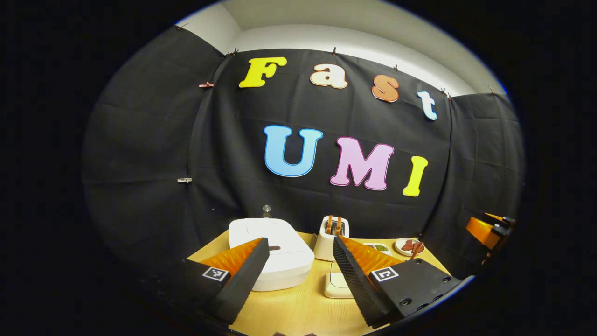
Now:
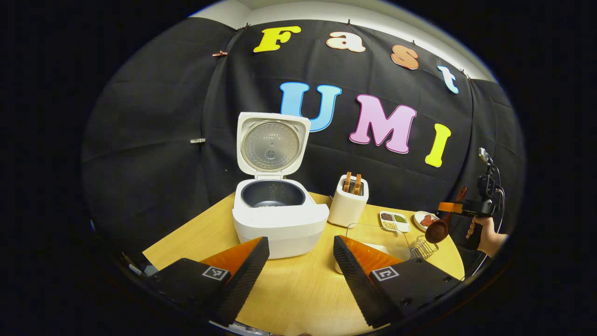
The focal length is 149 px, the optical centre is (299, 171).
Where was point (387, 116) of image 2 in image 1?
[365, 157]
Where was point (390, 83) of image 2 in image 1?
[369, 121]
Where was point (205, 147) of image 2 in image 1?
[192, 187]
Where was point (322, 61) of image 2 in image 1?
[305, 101]
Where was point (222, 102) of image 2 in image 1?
[208, 141]
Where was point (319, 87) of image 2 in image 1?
[301, 131]
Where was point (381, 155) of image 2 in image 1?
[360, 194]
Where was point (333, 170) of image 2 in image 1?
[316, 211]
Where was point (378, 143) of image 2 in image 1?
[357, 184]
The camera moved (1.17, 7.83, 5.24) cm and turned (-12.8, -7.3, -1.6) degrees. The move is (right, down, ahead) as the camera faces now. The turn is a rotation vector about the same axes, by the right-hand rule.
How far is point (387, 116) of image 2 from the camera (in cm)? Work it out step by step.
Same point in image 1: (365, 157)
Lens distortion: too large to triangulate
Estimated depth ~ 62.3 cm
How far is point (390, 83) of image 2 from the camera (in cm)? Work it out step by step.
Same point in image 1: (369, 121)
Lens distortion: too large to triangulate
Estimated depth ~ 55.4 cm
